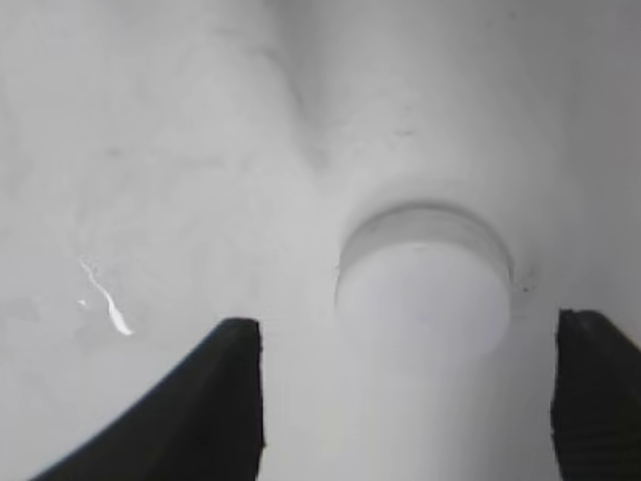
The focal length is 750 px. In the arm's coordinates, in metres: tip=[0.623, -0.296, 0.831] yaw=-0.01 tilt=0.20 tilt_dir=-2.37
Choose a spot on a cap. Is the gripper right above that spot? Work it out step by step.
Cap: at (425, 291)
Where the gripper would land: (435, 228)
Error right in the picture ~ -0.002 m
Error up in the picture ~ -0.015 m
Picture right, in the arm's axes = (cos(yaw), sin(yaw)) = (cos(-0.01), sin(-0.01)) = (1.000, -0.010)
Picture up, in the arm's axes = (-sin(yaw), cos(yaw)) = (0.010, 1.000)
Move = error right * picture right + error up * picture up = -0.002 * (1.000, -0.010) + (-0.015) * (0.010, 1.000) = (-0.002, -0.015) m
Goal = tip + move = (0.623, -0.296) + (-0.002, -0.015) = (0.621, -0.311) m
Length of the move = sqrt((-0.002)**2 + (-0.015)**2) = 0.015 m
Lined up (within 0.02 m)? 0.015 < 0.02, so yes
